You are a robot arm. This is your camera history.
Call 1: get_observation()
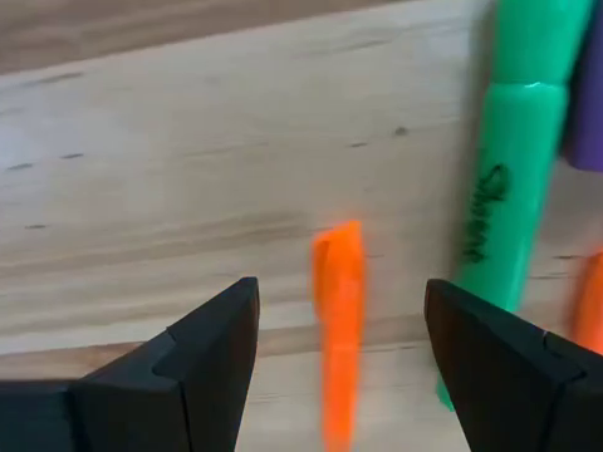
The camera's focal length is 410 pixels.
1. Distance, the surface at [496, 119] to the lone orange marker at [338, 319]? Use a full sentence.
A string stretched from the surface at [496, 119] to the lone orange marker at [338, 319] would measure 0.07 metres.
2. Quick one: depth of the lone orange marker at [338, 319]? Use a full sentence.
From the lens, the lone orange marker at [338, 319] is about 0.12 metres away.
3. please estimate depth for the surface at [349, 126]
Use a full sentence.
From where the picture was taken, the surface at [349, 126] is about 0.11 metres away.
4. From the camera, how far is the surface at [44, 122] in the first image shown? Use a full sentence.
Looking through the camera, the surface at [44, 122] in the first image shown is about 0.12 metres away.
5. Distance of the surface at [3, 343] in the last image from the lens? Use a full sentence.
Along the camera's viewing axis, the surface at [3, 343] in the last image is 0.15 metres out.
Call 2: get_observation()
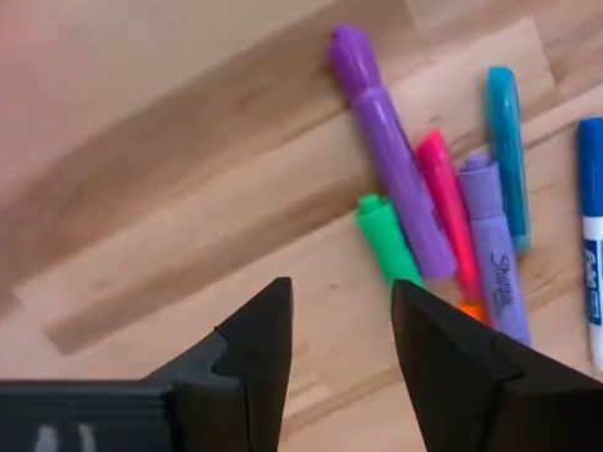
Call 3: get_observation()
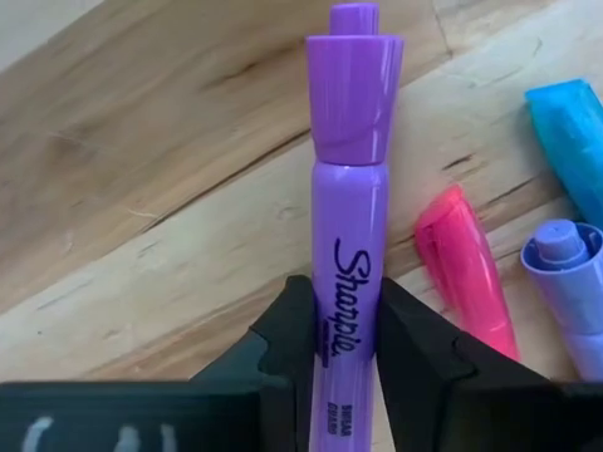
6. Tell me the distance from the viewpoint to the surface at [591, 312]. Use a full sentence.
The surface at [591, 312] is at a depth of 0.08 metres.
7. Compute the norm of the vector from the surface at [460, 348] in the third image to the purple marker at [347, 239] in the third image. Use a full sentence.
In the real scene, the surface at [460, 348] in the third image and the purple marker at [347, 239] in the third image are separated by 0.03 metres, point to point.
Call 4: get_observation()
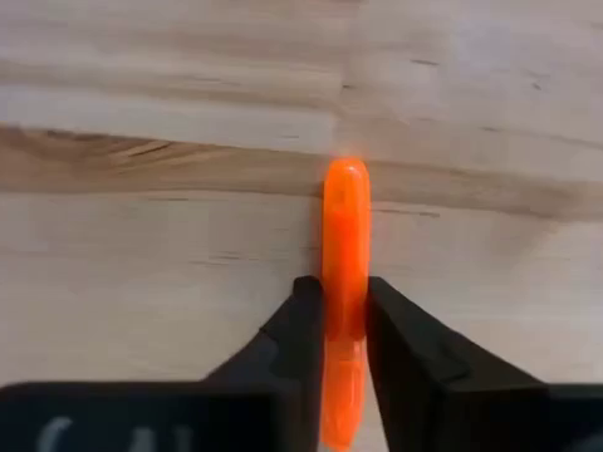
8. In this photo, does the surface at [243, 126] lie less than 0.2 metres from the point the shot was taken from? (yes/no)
Yes.
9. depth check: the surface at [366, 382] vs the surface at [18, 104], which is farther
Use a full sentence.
Comparing the surface at [18, 104] and the surface at [366, 382], the more distant object is the surface at [366, 382].
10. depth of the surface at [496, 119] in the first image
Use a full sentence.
The surface at [496, 119] in the first image sits 0.10 metres from the camera.
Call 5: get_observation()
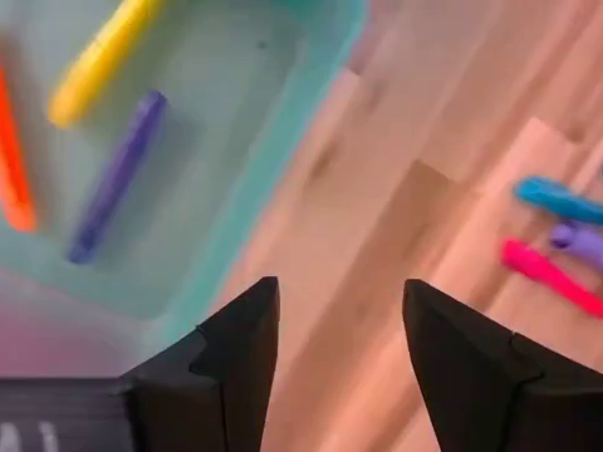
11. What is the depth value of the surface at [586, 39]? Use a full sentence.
The z-distance from the camera to the surface at [586, 39] is 0.20 metres.
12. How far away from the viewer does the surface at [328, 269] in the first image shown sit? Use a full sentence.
The surface at [328, 269] in the first image shown lies at roughly 0.12 metres from the camera.
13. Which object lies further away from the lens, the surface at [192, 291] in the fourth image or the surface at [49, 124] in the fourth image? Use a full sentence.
Of the surface at [192, 291] in the fourth image and the surface at [49, 124] in the fourth image, the one sitting further away is the surface at [192, 291] in the fourth image.
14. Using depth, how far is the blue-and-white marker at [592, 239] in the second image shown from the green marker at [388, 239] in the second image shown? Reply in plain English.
Straight-line distance, the blue-and-white marker at [592, 239] in the second image shown to the green marker at [388, 239] in the second image shown: 0.11 metres.
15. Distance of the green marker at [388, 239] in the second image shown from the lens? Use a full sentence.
In camera coordinates, the green marker at [388, 239] in the second image shown has a depth of 0.19 metres.
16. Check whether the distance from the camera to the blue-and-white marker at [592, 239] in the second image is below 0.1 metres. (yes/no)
No.
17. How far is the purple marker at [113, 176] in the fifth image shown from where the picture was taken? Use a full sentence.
The camera sees the purple marker at [113, 176] in the fifth image shown at a depth of 0.18 metres.
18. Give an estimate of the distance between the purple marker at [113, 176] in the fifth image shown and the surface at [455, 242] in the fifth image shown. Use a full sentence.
The distance from the purple marker at [113, 176] in the fifth image shown to the surface at [455, 242] in the fifth image shown is 0.17 metres.
